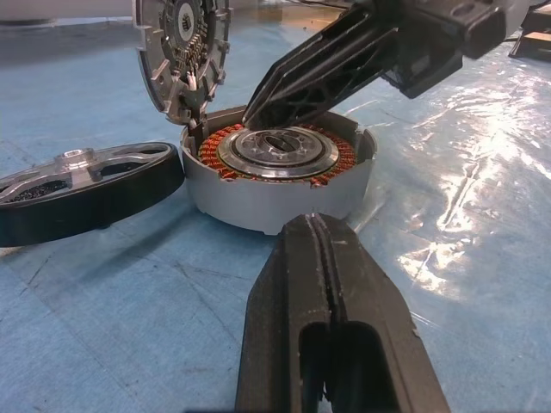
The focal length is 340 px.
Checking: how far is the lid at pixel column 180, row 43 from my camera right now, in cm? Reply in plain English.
Roughly 14.6 cm.
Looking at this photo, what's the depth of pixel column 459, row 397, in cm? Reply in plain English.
Depth: 10.2 cm.
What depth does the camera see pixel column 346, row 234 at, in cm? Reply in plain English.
Pixel column 346, row 234 sits about 8.0 cm away.
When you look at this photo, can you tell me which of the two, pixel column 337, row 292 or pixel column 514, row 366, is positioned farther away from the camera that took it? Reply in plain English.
That's pixel column 514, row 366.
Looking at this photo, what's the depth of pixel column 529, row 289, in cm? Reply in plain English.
13.9 cm, roughly.
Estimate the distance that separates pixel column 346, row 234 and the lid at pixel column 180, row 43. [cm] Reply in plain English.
11.8 cm
